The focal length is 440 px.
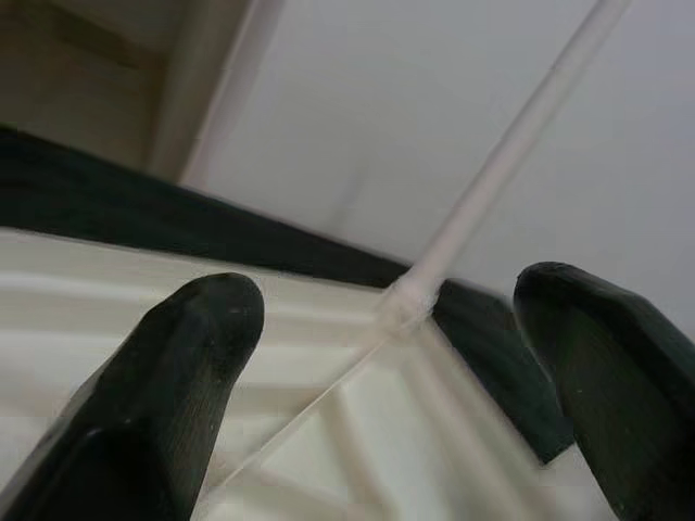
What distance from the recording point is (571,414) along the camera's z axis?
82 mm

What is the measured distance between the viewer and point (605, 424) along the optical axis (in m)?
0.072

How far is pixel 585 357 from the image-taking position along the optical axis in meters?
0.077

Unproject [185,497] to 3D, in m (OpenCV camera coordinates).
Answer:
(-0.026, 0.037, 0.068)

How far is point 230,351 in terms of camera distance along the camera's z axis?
85mm

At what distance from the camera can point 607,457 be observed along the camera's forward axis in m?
0.072

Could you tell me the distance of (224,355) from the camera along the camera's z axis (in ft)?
0.269

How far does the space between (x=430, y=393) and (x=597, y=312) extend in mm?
314

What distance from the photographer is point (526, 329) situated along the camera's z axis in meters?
0.100

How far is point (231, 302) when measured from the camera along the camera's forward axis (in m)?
0.087

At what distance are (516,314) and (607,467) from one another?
0.039 metres

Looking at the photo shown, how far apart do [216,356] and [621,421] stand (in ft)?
0.220

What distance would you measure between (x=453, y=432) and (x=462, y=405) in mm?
24

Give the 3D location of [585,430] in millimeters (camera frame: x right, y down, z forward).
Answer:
(41, 30, 78)

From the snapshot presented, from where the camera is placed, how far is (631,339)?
0.218ft

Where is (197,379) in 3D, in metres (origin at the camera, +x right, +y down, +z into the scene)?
(-0.024, 0.018, 0.068)
